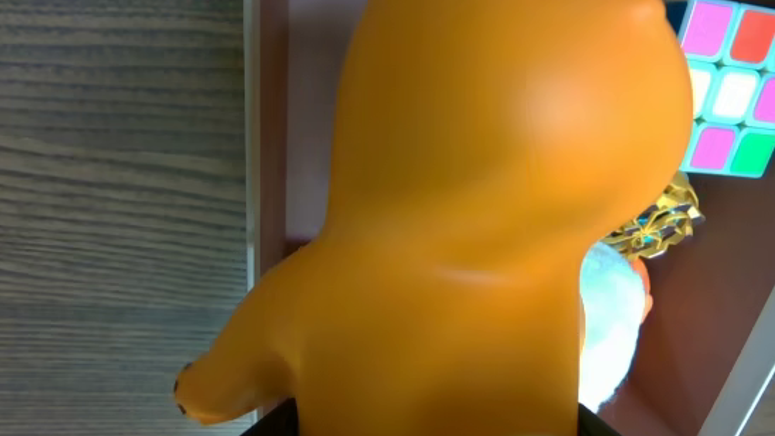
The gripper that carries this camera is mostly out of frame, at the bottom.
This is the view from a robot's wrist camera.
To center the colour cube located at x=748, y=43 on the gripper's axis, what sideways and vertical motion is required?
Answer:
right 4.2in, up 2.7in
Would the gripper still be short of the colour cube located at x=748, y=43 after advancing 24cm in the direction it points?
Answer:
no
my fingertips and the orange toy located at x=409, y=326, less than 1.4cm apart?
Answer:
no
